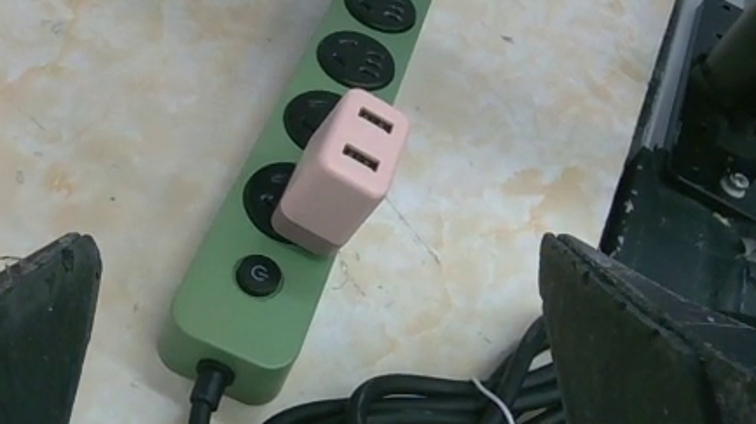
For horizontal centring in the image, the green power strip has to move to the right.
The green power strip is the target; the vertical direction the pink plug needs to travel in the image is down.
Horizontally, the pink plug falls on this side of the gripper in the photo: right
